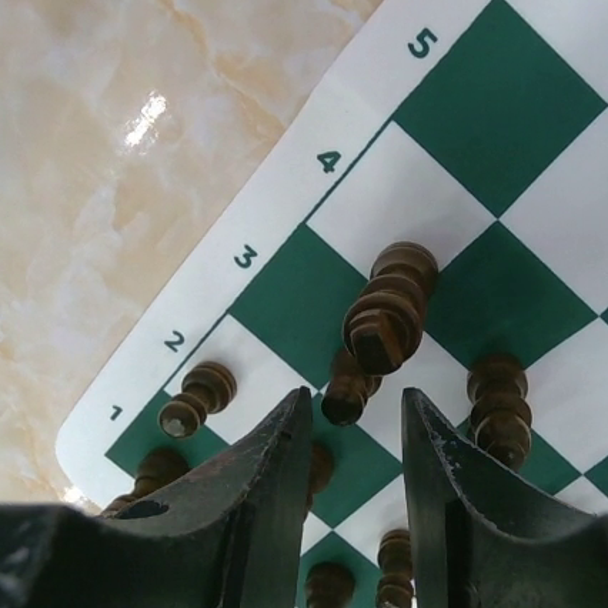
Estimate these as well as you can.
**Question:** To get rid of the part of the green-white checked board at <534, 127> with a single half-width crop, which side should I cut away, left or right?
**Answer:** right

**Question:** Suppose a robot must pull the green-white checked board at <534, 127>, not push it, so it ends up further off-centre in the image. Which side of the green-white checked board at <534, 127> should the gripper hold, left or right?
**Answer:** right

